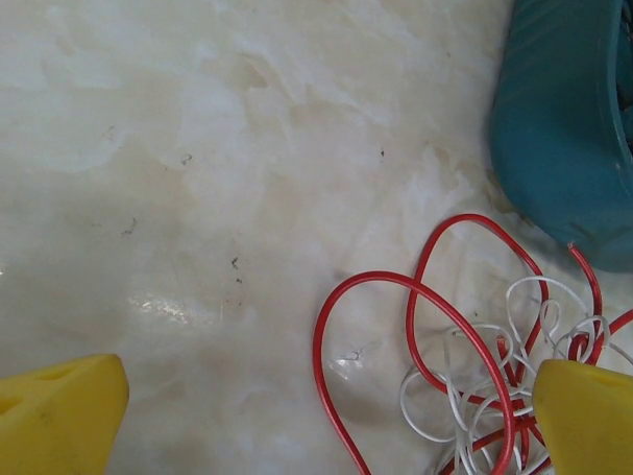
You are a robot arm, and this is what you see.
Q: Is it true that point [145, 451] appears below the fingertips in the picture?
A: yes
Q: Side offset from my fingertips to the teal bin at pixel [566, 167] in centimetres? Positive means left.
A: -9.9
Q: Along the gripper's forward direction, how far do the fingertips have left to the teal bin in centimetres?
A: 9.5
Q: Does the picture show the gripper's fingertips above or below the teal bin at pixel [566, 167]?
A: below
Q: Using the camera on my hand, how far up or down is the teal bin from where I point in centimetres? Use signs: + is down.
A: -2.0
